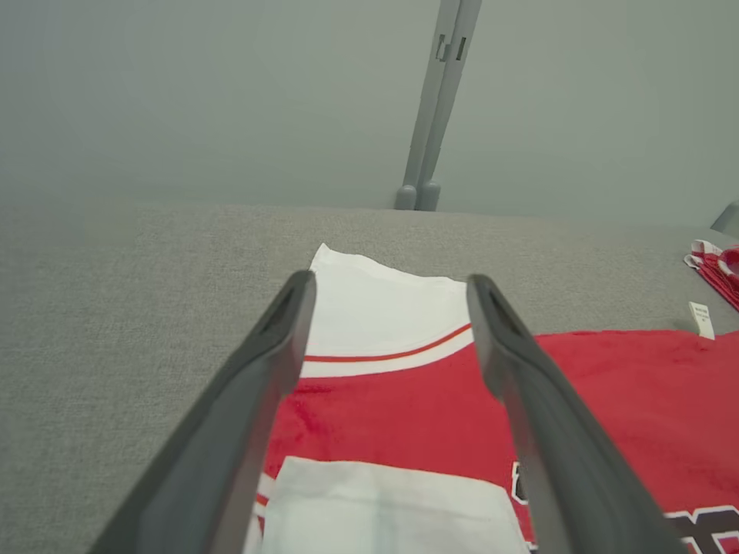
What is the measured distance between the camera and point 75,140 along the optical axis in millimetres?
538

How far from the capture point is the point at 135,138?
555mm

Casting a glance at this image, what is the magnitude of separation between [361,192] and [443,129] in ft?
0.601

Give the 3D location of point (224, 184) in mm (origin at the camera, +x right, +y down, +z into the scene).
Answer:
(-244, -157, 633)

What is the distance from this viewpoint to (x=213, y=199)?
0.645 m

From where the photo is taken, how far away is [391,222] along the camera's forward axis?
0.380 m

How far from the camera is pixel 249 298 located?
26.7 cm

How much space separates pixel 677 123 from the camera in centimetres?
74.5

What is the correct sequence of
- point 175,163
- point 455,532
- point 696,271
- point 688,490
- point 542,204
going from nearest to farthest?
point 455,532 < point 688,490 < point 696,271 < point 175,163 < point 542,204

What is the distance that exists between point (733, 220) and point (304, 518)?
1.385 m

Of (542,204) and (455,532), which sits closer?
(455,532)

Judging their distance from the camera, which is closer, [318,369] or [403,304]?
[318,369]

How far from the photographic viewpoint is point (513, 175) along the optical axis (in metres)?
0.750

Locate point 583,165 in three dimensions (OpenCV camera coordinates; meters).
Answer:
(0.451, -0.236, 0.770)

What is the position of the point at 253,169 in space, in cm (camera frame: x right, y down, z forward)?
(-19.3, -18.0, 62.7)

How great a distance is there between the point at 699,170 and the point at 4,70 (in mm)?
1326

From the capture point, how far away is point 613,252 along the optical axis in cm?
39.6

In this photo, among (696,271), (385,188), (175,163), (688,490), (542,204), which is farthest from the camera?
(542,204)

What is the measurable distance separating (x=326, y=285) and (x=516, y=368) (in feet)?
0.704

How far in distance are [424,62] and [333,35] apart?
145 millimetres

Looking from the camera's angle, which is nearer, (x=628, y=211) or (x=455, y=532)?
(x=455, y=532)

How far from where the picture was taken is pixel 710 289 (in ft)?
1.220

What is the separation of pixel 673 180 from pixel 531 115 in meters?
0.474
